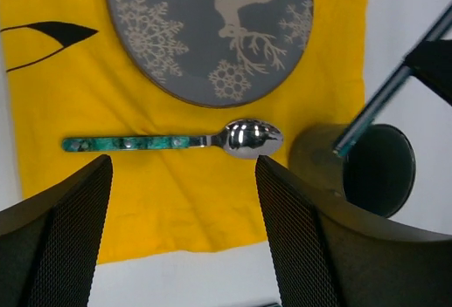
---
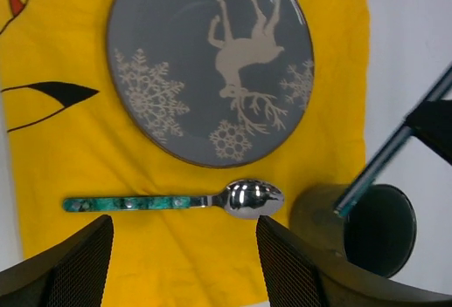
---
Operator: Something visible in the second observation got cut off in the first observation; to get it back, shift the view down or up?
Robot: up
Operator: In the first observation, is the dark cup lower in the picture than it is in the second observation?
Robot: no
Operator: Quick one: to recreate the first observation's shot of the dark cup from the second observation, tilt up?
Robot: no
